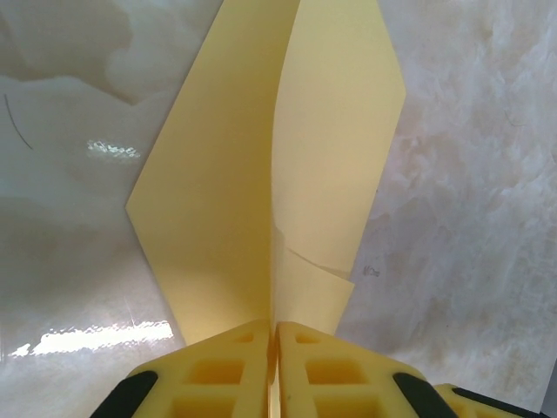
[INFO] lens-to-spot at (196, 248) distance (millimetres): 117
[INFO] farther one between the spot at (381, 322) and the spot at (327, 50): spot at (381, 322)
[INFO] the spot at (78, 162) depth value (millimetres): 96
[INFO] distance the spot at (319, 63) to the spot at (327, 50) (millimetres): 7
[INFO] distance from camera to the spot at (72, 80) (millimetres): 91
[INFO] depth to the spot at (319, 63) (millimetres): 132
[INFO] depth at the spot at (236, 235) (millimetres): 124
